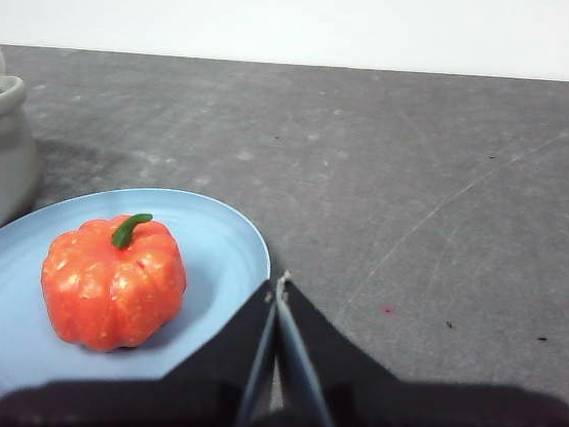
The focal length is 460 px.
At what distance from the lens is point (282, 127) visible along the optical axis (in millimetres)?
537

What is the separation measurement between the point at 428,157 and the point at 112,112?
37.8 cm

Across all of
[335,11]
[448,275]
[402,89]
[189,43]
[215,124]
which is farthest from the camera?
[189,43]

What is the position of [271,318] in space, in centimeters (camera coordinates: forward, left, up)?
(10.6, 0.3, -2.4)

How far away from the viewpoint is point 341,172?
0.45 meters

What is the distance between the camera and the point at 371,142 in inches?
19.80

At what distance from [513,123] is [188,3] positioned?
20.25 inches

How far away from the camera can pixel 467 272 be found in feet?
1.08

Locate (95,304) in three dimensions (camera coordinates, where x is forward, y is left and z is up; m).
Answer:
(0.233, 0.095, -0.046)

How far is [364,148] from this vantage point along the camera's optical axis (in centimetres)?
49.1

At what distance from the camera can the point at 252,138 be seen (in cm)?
51.2

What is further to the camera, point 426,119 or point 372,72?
point 372,72

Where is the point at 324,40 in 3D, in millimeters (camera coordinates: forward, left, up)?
(724, -62, 273)

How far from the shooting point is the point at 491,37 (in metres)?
0.67

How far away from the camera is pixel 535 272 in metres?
0.33

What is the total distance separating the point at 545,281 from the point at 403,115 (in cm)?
30.0

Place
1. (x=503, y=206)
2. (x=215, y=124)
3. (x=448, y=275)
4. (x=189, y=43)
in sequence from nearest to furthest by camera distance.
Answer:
(x=448, y=275) < (x=503, y=206) < (x=215, y=124) < (x=189, y=43)

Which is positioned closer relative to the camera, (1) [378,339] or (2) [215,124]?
(1) [378,339]

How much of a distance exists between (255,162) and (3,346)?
10.57 inches

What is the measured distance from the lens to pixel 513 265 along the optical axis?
13.19 inches

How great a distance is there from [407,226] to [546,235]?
10.5cm

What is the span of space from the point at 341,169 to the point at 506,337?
0.720ft

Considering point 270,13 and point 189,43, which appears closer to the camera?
point 270,13
